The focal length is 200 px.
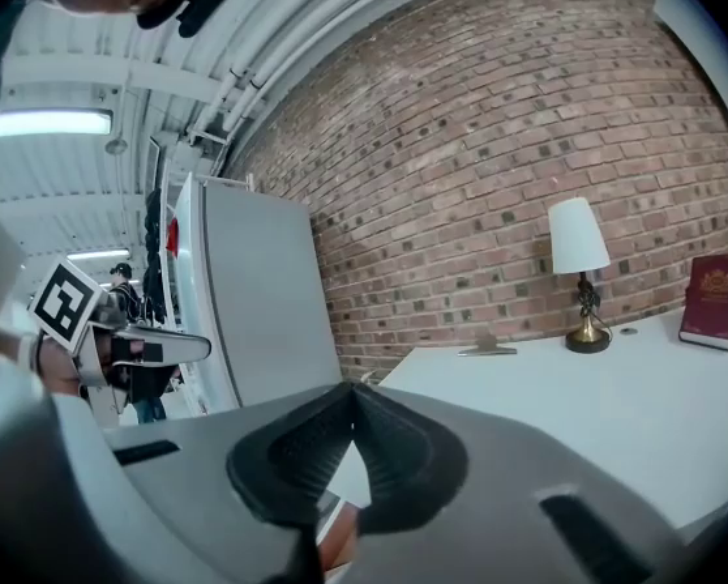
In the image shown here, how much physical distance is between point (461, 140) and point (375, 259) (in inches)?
22.16

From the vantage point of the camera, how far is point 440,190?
63.2 centimetres

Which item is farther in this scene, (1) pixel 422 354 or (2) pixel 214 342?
(1) pixel 422 354

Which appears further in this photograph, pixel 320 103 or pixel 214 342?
pixel 320 103

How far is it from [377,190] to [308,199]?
0.433 meters

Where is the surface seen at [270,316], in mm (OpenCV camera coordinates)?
(-338, 92, 666)

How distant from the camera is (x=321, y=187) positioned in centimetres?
92.7

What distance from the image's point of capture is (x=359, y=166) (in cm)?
79.2

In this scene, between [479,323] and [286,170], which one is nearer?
[479,323]

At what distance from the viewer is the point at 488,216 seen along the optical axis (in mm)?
563

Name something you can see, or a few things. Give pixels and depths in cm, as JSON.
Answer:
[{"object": "tall white cabinet", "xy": [258, 299], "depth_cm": 63.6}]

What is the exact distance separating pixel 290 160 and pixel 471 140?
1021mm

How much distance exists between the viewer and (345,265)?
0.913 m

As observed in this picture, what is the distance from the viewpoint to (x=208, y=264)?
0.498 metres

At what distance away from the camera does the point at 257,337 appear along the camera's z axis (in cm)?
60.8

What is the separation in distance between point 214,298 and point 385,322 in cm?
64.5

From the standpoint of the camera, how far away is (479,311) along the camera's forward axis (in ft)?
2.043

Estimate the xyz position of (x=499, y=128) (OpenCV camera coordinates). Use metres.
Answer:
(0.466, -0.543, 0.474)
